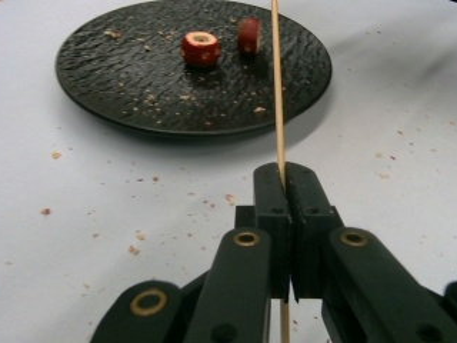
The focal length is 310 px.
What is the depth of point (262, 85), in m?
0.239
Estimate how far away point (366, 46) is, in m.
0.321
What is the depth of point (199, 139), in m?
0.208
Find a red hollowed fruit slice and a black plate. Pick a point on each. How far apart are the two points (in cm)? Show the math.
Red hollowed fruit slice: at (200, 46), depth ≈ 23.7 cm
Black plate: at (126, 77), depth ≈ 22.8 cm
Gap across the image ≈ 6.0 cm
Depth gap = 23.7 − 22.8 = 0.9 cm
Straight-line distance = √(gap across the image² + depth gap²) = √(6.0² + 0.9²) = 6.1 cm
